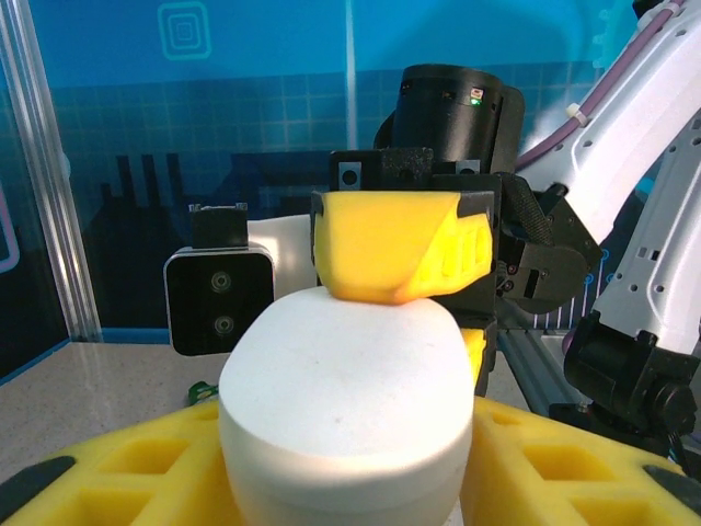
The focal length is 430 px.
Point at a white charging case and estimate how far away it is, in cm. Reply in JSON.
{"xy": [346, 399], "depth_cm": 5.9}
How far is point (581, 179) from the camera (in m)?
0.255
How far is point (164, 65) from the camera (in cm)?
63.8
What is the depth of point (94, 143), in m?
0.684
